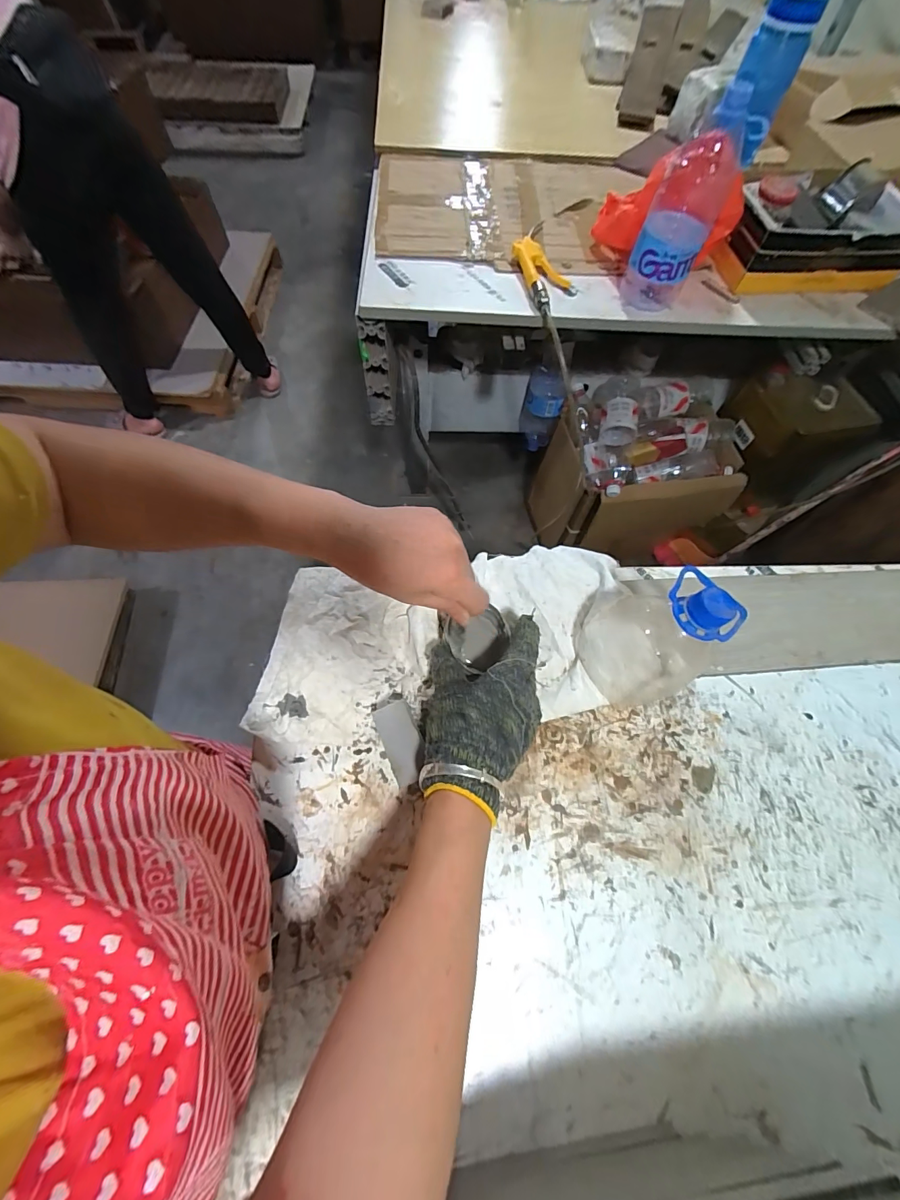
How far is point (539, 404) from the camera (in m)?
1.15
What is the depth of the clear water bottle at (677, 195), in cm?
63.6
